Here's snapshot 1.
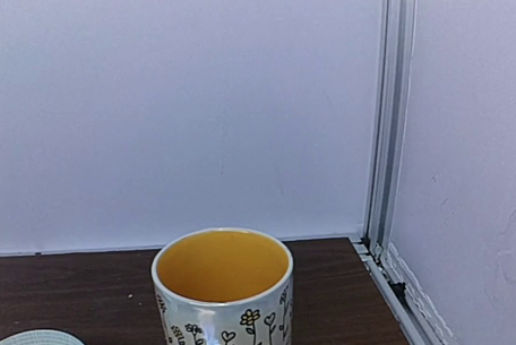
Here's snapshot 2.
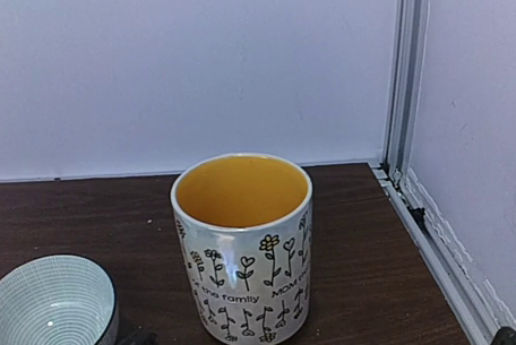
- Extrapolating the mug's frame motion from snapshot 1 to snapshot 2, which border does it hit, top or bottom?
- top
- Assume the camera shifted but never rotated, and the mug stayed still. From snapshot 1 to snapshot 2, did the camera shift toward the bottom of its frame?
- yes
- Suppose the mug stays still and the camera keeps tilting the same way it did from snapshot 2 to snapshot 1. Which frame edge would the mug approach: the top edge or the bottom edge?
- the bottom edge
